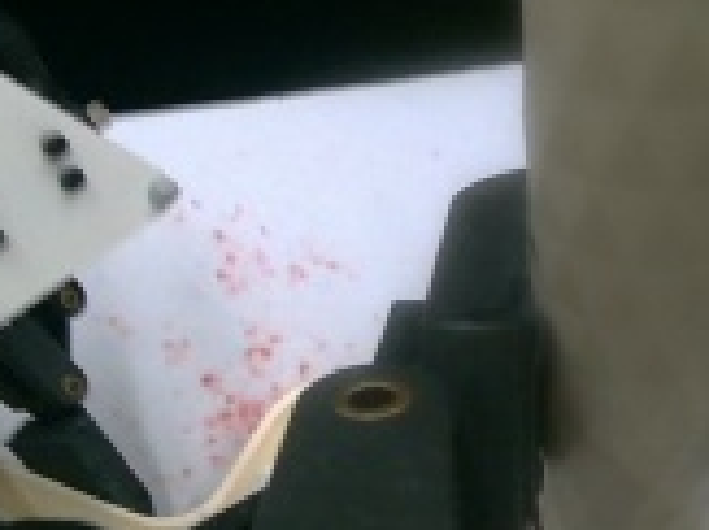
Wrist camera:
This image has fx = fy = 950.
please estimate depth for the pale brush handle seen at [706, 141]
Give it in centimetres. 6.2 centimetres.
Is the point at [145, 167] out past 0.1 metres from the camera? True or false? True.
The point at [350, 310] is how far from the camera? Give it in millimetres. 354 millimetres.
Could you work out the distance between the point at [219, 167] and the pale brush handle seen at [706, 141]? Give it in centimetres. 36.7 centimetres.
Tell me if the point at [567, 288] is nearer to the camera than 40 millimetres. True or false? False.
